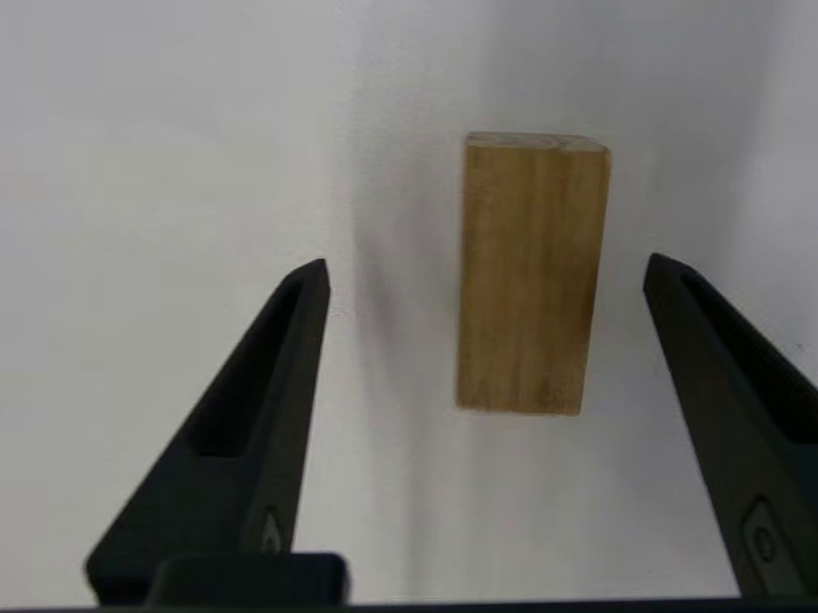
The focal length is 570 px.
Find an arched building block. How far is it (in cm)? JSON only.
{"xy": [532, 277], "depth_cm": 11.8}
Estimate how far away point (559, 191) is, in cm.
11.2
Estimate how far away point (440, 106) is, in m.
0.132
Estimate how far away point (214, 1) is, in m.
0.127
